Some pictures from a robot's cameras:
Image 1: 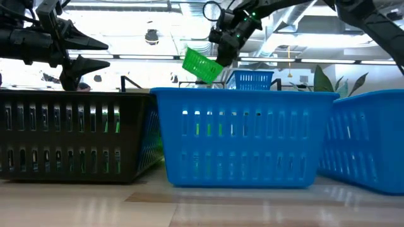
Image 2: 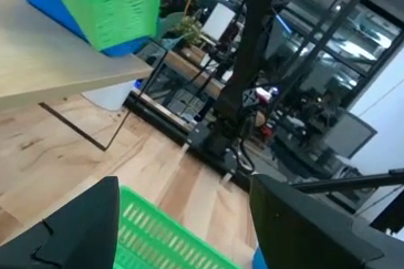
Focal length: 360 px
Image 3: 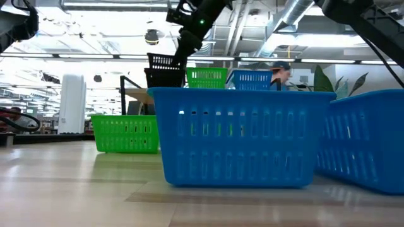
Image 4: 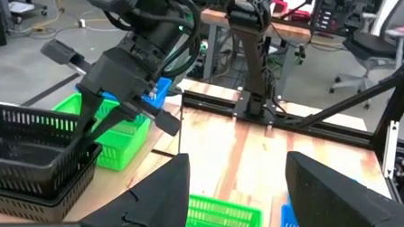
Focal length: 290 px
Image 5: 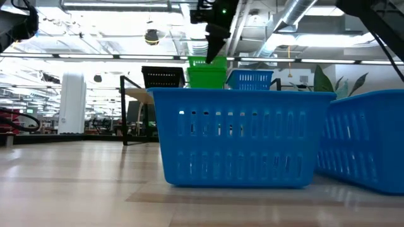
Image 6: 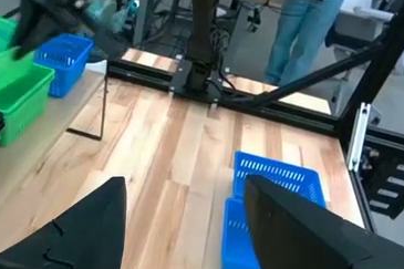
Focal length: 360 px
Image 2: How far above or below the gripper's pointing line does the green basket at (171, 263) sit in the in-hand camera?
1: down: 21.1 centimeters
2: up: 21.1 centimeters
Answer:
1
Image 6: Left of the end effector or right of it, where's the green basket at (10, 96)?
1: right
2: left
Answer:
2
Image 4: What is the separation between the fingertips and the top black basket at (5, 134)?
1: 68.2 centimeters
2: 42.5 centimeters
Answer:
2
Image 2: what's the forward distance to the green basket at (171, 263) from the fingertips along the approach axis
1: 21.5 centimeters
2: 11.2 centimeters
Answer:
1
